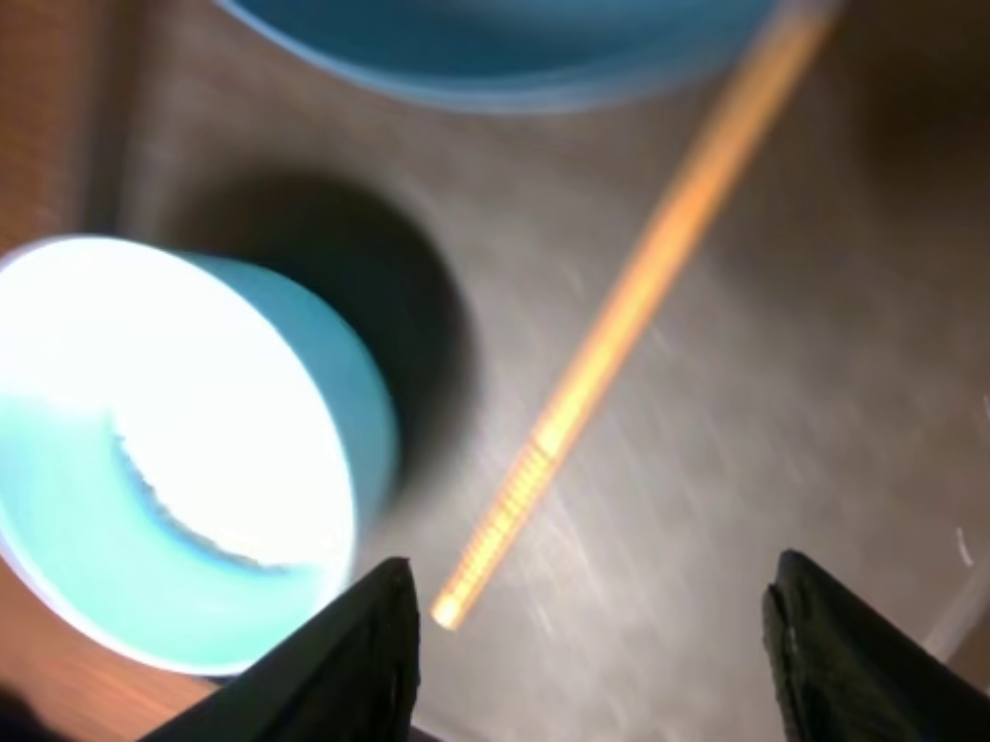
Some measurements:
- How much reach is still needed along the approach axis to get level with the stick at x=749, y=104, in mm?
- approx. 100 mm
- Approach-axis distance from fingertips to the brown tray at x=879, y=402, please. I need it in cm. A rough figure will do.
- approx. 8 cm
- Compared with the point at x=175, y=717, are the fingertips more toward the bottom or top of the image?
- top
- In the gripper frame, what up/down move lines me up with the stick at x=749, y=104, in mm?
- up: 62 mm
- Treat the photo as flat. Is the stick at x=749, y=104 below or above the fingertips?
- above
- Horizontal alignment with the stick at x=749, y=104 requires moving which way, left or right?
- right
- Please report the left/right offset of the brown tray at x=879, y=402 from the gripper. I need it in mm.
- right: 76 mm
